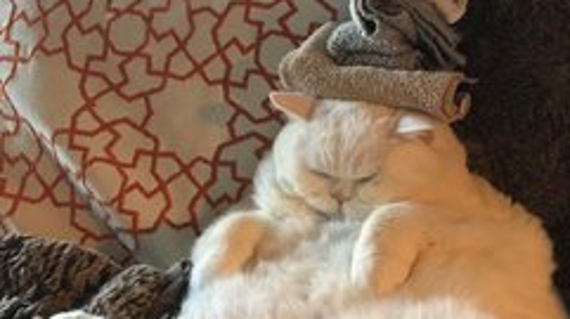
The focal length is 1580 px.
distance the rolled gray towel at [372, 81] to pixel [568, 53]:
0.15 meters
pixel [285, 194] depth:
1.23 meters
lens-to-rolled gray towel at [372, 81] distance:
1.20 meters
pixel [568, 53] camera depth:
1.22 meters
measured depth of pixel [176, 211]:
1.33 meters
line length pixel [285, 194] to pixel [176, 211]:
0.14 meters
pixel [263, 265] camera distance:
1.20 meters
